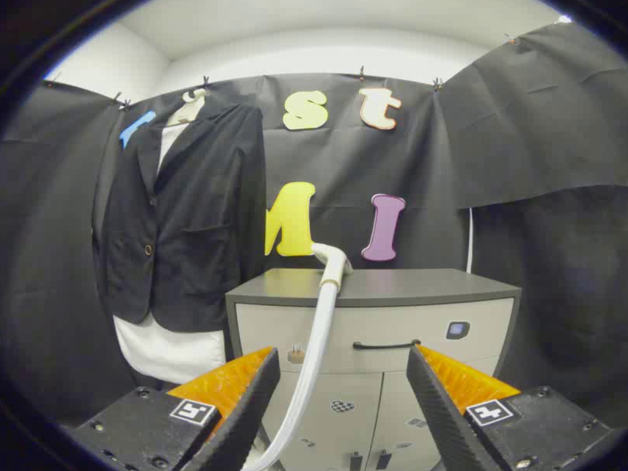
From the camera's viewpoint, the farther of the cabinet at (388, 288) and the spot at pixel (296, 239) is the spot at pixel (296, 239).
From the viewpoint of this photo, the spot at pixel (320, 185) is 98.0 cm away.
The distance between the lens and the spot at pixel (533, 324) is 52.8 cm.
